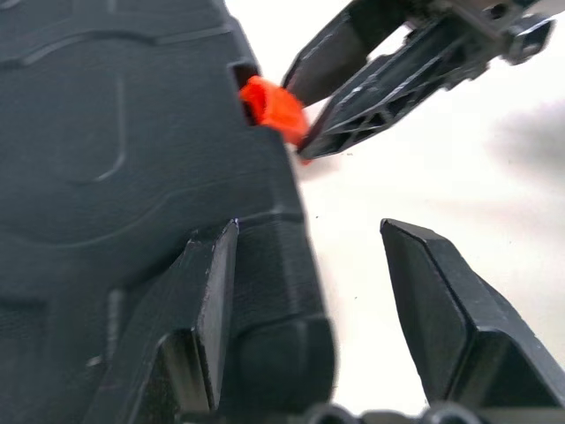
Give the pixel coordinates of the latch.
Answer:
(274, 106)

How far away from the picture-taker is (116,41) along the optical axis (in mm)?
146

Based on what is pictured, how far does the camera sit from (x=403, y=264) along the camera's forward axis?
0.091 m

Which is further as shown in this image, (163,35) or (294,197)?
(163,35)

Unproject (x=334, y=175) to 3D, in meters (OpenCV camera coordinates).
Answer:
(0.025, -0.019, 0.172)

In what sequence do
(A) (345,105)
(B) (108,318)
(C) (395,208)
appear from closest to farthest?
(B) (108,318)
(A) (345,105)
(C) (395,208)

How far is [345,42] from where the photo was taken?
157mm

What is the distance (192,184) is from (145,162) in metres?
0.019

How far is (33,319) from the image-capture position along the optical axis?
3.56 inches

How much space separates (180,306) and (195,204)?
4.7 cm

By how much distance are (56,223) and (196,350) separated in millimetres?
69

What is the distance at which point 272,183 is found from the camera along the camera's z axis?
0.369 ft

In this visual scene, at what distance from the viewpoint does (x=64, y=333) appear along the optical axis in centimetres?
8.8

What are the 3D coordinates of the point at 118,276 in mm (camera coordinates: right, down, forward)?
(-45, 17, 95)

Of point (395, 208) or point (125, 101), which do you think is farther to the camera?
point (395, 208)

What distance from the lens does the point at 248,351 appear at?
0.089m

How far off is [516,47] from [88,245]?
0.145m

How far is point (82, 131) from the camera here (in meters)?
0.122
